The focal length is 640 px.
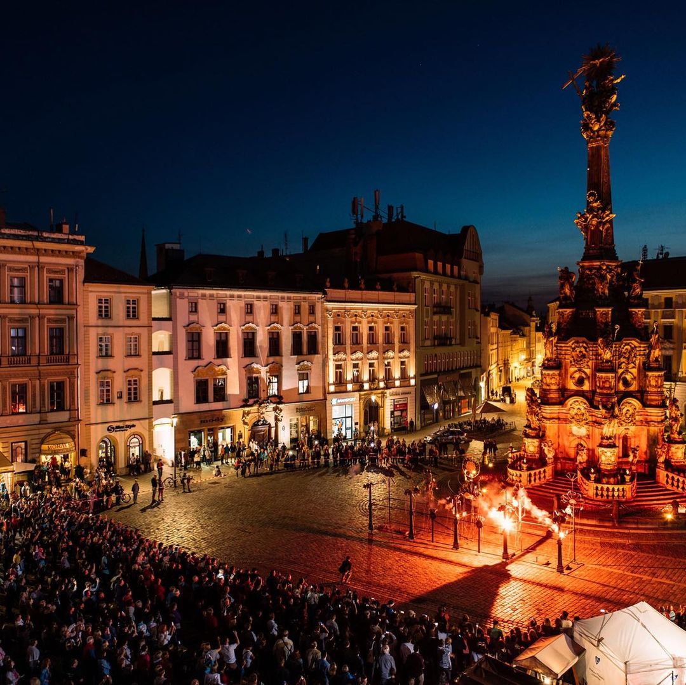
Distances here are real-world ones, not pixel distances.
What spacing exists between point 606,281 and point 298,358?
1022 inches

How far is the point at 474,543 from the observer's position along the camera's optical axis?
27.6 m

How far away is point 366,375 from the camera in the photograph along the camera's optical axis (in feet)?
190

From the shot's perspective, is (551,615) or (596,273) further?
(596,273)

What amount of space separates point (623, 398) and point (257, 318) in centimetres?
2776

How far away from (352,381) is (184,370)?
16.1 metres

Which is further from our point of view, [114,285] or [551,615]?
[114,285]

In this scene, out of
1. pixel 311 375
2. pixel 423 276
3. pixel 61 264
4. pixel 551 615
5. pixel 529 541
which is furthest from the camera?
pixel 423 276

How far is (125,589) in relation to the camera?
1858 cm

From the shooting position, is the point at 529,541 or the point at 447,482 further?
the point at 447,482

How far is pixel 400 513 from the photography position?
32.3 meters

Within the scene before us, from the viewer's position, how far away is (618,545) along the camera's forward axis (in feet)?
88.4

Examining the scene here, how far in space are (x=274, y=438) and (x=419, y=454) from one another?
39.3ft

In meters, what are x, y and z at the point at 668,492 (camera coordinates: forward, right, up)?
(31.81, 16.18, -7.48)

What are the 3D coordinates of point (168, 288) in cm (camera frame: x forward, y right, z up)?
(4581, -1252, 386)

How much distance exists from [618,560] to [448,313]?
4510cm

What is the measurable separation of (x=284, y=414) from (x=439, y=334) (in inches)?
909

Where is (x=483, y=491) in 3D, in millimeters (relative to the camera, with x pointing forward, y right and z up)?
(34281, 7533, -7959)

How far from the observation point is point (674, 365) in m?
62.6

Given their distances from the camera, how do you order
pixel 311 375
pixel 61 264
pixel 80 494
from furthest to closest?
pixel 311 375 > pixel 61 264 > pixel 80 494

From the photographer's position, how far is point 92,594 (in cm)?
1812

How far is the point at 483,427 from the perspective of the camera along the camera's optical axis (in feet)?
176

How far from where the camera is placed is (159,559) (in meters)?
21.5
